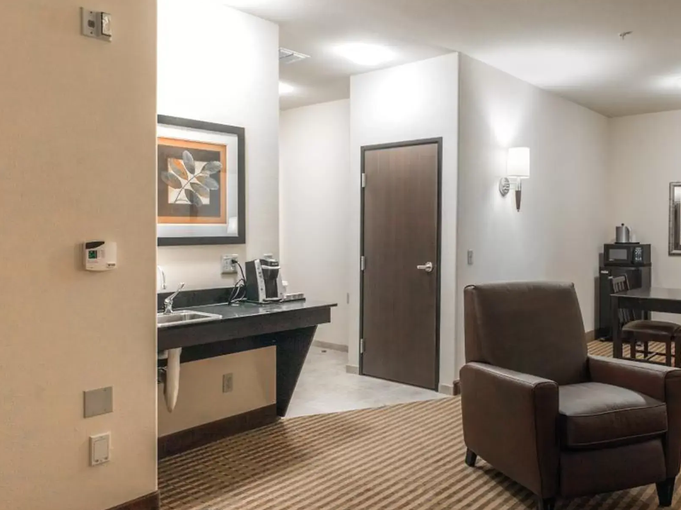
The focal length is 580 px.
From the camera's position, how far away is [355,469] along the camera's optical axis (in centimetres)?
308

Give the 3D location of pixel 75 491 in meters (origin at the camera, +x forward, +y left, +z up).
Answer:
(2.45, 1.01, -0.92)

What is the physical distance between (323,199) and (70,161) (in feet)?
12.7

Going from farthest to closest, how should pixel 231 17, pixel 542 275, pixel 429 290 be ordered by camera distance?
pixel 542 275 → pixel 429 290 → pixel 231 17

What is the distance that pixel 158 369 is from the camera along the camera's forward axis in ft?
10.1

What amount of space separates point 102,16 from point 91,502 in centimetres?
195

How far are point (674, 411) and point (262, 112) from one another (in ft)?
9.46

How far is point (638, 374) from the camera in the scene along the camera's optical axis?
256cm

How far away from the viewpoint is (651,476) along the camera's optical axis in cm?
239

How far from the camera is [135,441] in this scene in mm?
2631

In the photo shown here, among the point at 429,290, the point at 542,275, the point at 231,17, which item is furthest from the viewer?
the point at 542,275

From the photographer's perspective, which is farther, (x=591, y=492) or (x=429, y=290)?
(x=429, y=290)

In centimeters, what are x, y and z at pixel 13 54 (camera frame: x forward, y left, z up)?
(226, 116, 73)

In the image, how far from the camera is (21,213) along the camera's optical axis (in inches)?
90.6

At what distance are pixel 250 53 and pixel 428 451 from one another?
8.72 ft

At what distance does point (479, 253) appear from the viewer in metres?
4.57

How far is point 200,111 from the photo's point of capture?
3.46 m

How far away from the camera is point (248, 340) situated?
3.69 metres

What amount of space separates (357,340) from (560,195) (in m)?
2.54

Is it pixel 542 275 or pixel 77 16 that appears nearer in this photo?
pixel 77 16

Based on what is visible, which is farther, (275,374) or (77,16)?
(275,374)

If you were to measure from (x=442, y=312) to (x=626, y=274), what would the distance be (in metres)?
2.77

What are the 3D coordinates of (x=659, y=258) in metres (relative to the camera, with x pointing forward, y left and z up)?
(6.20, -3.69, -0.05)
